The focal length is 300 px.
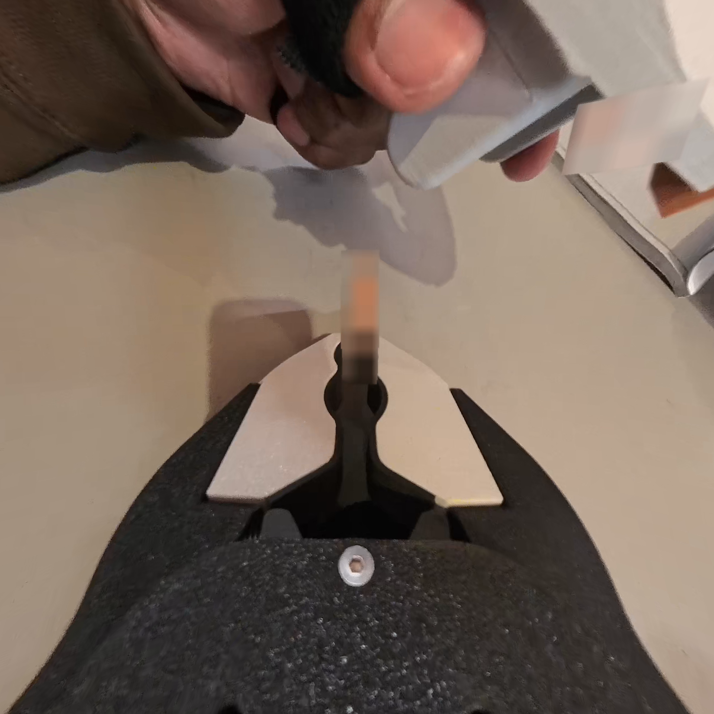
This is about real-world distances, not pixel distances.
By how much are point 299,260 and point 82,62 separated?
99 millimetres

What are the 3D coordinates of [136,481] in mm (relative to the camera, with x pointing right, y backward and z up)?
(-93, -127, -53)

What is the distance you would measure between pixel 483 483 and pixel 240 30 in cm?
14.6

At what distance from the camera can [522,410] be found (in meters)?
0.15

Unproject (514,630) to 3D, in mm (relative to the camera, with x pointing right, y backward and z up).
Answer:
(23, -43, -40)

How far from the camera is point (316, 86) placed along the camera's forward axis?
0.10 m

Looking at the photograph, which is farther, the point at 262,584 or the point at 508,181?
the point at 508,181

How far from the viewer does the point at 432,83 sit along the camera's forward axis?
0.194ft

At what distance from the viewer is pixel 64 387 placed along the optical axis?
130 millimetres

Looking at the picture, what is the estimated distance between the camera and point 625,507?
0.494 ft

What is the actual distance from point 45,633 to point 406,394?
0.16 meters

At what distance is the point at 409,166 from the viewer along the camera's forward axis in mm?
83

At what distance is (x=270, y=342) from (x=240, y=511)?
0.310 feet

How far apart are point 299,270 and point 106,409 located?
0.11 m

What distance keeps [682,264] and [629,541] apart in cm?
15.6

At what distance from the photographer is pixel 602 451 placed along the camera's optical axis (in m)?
0.15

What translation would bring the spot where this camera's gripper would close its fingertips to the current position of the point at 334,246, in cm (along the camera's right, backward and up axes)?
(-1.1, -1.5, 5.0)

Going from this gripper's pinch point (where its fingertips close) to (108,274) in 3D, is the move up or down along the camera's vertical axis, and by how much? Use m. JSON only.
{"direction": "up", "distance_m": 0.031}

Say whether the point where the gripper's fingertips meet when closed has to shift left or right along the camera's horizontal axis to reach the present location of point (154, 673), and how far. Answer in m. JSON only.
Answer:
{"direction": "left", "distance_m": 0.026}

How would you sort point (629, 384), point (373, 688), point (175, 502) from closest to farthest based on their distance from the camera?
1. point (373, 688)
2. point (175, 502)
3. point (629, 384)

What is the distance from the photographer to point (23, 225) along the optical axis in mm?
142

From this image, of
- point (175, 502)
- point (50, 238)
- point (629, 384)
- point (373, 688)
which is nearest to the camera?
point (373, 688)

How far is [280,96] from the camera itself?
12.0cm

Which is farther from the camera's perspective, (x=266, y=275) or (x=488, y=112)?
(x=266, y=275)

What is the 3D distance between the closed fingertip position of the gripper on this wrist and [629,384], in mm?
153

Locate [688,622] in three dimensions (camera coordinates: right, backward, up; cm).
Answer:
(15.8, -14.3, -12.7)

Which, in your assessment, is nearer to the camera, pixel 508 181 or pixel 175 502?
pixel 175 502
